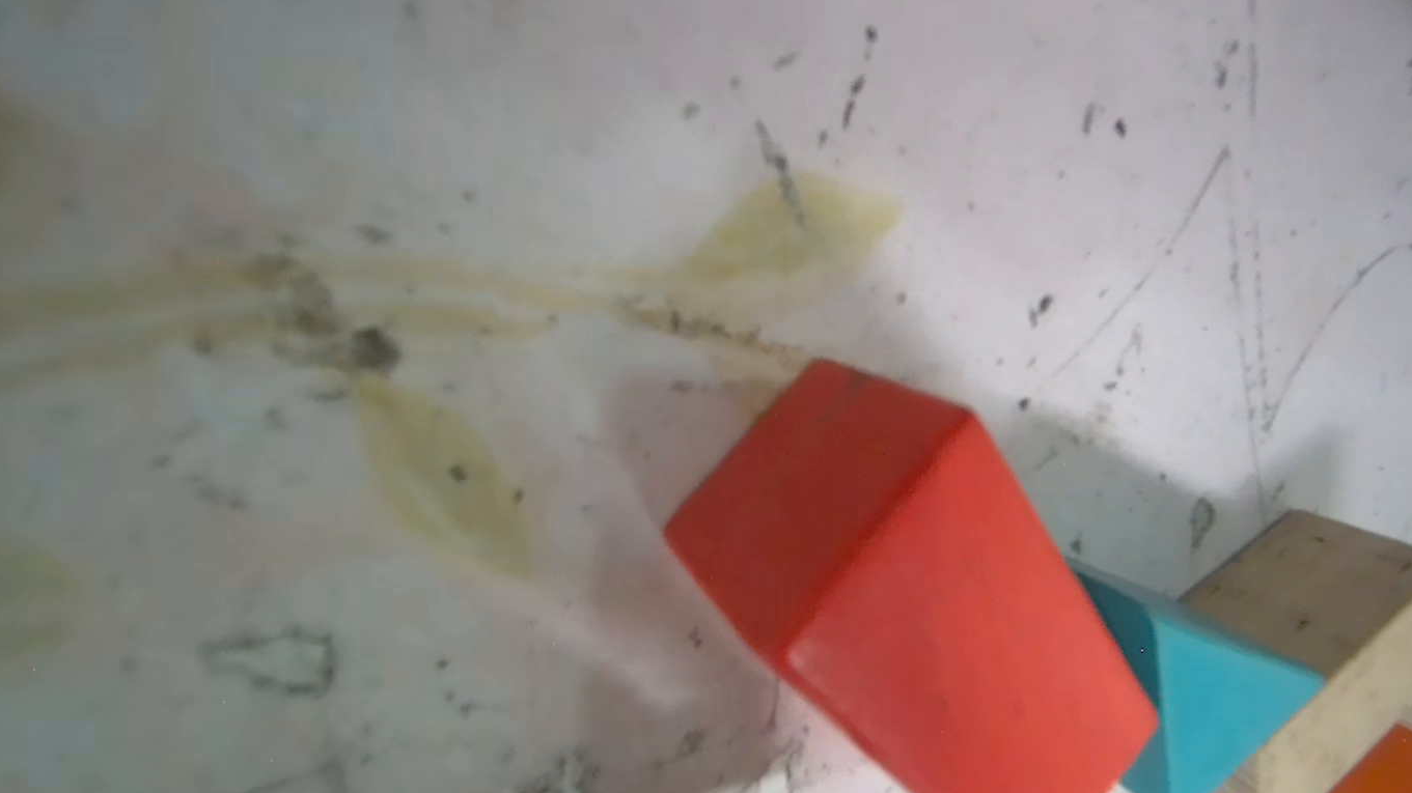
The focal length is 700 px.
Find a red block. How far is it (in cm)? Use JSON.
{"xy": [870, 550], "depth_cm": 6.3}
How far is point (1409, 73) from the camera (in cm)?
13.2
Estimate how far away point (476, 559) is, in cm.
7.6
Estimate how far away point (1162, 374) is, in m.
0.122
